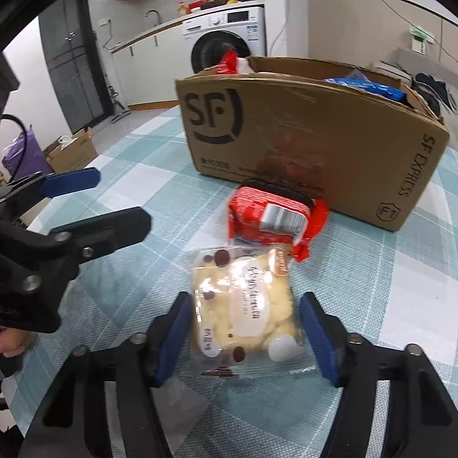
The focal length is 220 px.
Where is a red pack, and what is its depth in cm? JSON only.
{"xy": [268, 214], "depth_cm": 13.6}
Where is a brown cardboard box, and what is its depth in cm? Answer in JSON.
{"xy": [70, 158], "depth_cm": 100.5}
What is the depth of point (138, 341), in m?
0.071
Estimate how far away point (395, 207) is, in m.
0.135
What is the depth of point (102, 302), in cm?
14.5
